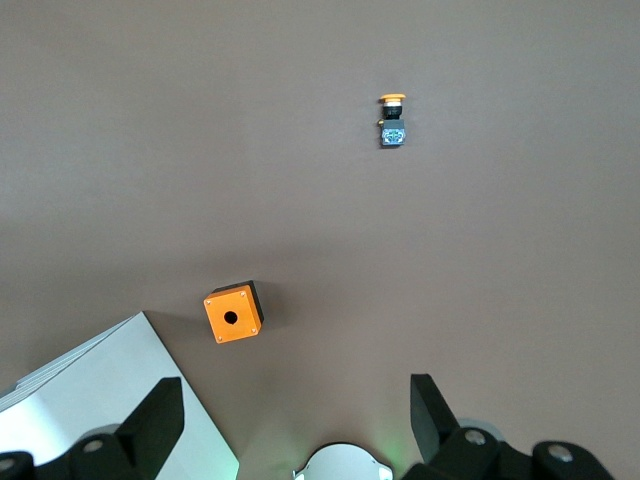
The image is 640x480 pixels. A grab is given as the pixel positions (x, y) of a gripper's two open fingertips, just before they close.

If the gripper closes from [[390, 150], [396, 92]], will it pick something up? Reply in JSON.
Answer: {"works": true}

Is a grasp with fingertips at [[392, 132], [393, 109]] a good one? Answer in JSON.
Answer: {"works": false, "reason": "too_narrow"}

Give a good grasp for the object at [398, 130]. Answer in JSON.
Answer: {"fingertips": [[374, 121], [407, 120]]}

